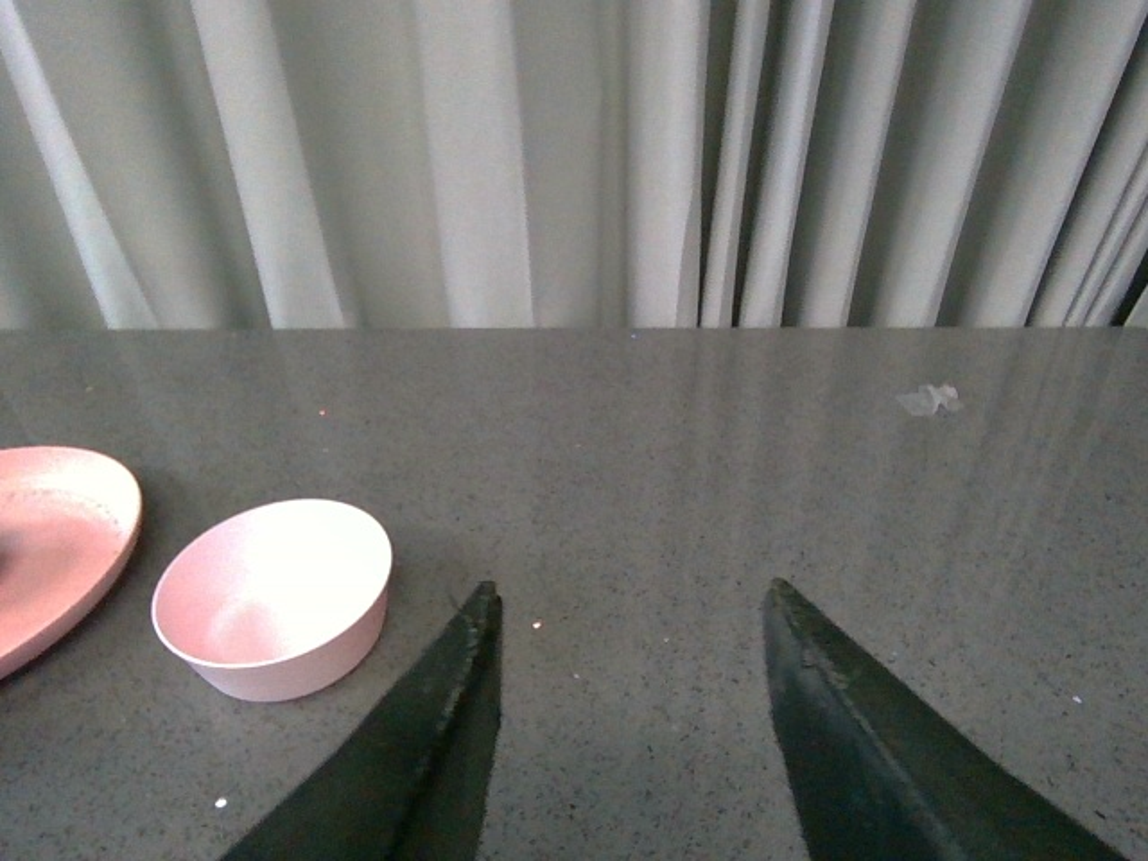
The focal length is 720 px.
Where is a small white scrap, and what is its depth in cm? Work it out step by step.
Position in the image: (922, 402)
Edges: (897, 400), (956, 400)
Apparent size = 956 - 897 = 59 px
Physical size ≈ 5.1 cm
Distance = focal length × physical size / apparent size = 720 × 5.1 / 59 = 62.2 cm
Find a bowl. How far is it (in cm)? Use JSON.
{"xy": [273, 601], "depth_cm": 41.5}
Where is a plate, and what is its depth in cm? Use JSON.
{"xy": [69, 501], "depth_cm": 48.8}
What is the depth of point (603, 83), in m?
0.621
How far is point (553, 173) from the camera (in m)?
0.651
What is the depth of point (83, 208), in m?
0.664
